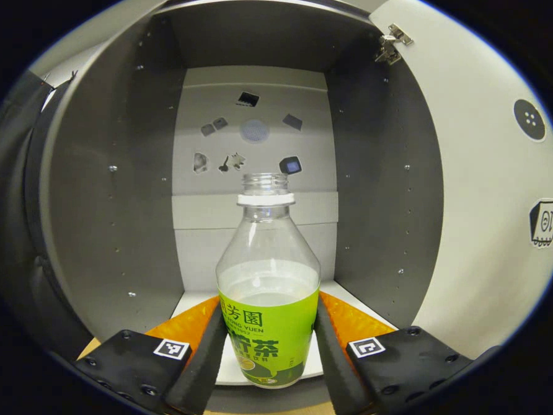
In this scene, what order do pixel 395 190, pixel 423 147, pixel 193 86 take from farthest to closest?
pixel 193 86 > pixel 395 190 > pixel 423 147

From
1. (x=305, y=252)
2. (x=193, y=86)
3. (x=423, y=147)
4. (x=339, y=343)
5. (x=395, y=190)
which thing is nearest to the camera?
(x=339, y=343)

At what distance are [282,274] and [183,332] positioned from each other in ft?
0.223

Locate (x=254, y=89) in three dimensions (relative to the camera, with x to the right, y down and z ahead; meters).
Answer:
(-0.050, -0.316, 0.390)

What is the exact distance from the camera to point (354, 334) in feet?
0.255

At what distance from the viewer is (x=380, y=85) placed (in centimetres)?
23.6

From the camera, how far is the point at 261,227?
0.106m

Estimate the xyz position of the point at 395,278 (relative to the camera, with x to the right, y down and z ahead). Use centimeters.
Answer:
(17.9, 12.1, 24.2)

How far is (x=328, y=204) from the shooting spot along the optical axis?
1.402 ft

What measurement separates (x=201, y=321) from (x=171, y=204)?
323 millimetres

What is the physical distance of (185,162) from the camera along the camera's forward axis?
36.9cm

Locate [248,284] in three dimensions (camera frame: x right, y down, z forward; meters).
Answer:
(-0.014, 0.045, 0.094)

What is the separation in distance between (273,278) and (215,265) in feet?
1.098

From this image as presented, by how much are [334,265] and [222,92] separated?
0.532 metres

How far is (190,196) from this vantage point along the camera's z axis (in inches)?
14.69

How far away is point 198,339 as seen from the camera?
0.246ft

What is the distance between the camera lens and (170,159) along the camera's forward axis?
350 mm

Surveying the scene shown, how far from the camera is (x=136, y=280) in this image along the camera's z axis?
0.627 feet

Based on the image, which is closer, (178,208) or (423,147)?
(423,147)

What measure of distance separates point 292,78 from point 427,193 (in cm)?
44.1

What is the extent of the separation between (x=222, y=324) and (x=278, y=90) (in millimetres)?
505

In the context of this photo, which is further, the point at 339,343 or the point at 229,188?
the point at 229,188

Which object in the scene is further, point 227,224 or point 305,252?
point 227,224
